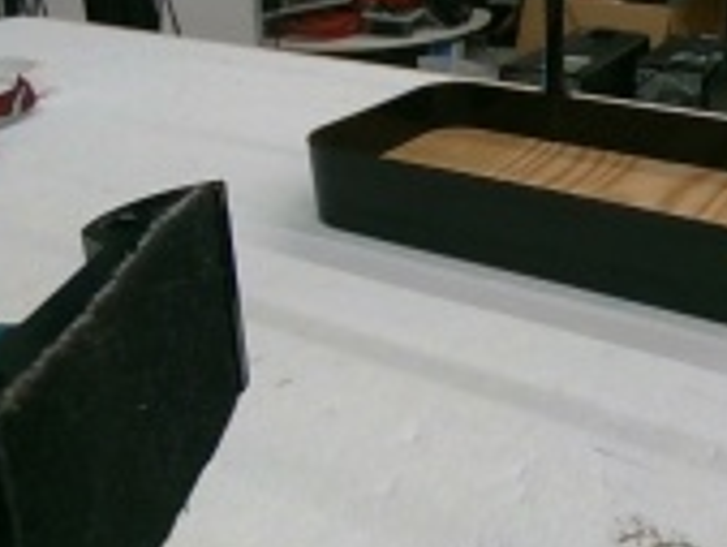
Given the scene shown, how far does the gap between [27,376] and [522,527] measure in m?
0.147

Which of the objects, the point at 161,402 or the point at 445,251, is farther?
the point at 445,251

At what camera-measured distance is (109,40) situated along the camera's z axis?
0.652m

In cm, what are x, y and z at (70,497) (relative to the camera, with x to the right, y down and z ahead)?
(-2.0, 1.5, 7.1)

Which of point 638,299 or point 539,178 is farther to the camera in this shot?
point 539,178

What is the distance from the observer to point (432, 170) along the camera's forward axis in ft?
0.980

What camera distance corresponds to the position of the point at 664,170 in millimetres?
342

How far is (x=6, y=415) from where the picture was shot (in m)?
0.063

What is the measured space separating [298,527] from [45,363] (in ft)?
0.471

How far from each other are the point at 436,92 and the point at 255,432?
20.2cm

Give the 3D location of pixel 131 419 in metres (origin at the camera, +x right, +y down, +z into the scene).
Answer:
(-0.018, 0.011, 0.079)

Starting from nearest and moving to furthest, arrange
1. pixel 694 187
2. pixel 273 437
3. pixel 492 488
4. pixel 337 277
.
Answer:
pixel 492 488
pixel 273 437
pixel 337 277
pixel 694 187

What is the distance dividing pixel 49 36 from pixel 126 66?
120mm

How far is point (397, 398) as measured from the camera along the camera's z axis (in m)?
0.240

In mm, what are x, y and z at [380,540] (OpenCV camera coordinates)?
(4, 54, 197)

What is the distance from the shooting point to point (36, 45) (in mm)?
644

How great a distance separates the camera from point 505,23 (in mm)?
3237

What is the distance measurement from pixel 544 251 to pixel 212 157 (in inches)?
7.23

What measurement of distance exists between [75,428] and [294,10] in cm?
308.4

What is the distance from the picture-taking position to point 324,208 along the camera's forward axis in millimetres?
336

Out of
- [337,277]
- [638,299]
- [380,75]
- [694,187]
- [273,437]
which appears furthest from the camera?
[380,75]

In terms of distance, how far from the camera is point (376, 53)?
10.313 ft
